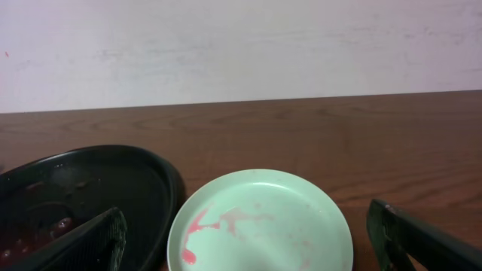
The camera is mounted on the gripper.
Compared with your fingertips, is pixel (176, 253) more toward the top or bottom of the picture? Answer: bottom
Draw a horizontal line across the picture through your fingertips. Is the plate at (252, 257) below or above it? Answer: below
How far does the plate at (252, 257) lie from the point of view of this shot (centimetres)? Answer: approx. 25.5 centimetres
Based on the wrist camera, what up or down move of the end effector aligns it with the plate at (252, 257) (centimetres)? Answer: 15.2 centimetres down
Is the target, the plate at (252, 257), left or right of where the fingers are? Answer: right
